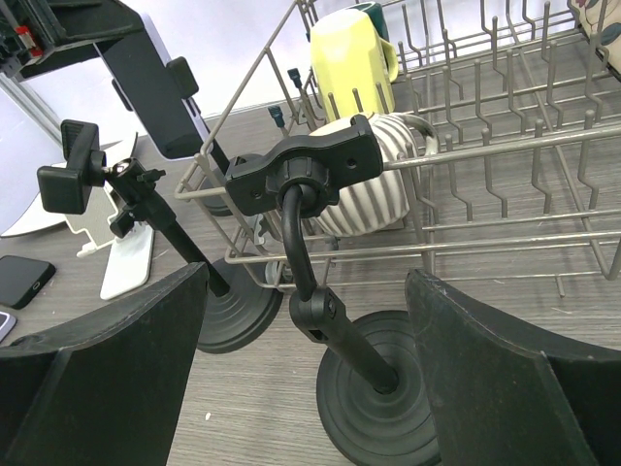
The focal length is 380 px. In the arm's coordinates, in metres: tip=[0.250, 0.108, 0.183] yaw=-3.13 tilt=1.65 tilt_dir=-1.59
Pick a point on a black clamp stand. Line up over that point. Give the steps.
Black clamp stand: at (372, 398)
Where the gripper would land: (321, 304)
Offset right in the image ≈ -0.011 m, ignoring height (the point only appears right of the landing spot because of the viewpoint)
Offset up in the image ≈ 0.012 m, ignoring height (the point only appears below the landing spot because of the viewpoint)
Image right, in the arm's axes = (cos(yaw), sin(yaw)) = (cos(-3.13), sin(-3.13)) = (-1.000, -0.012)
Image up, in the arm's axes = (-sin(yaw), cos(yaw)) = (0.012, -1.000)
Move = offset right × image right + offset up × image up = -0.011 × (-1.000, -0.012) + 0.012 × (0.012, -1.000) = (0.011, -0.012) m
New position = tip + move = (0.250, 0.108) + (0.011, -0.012) = (0.261, 0.096) m
Distance to move = √(0.011² + (-0.012)²) = 0.016 m
Already lined up (within 0.02 m)? 0.016 < 0.02, so yes
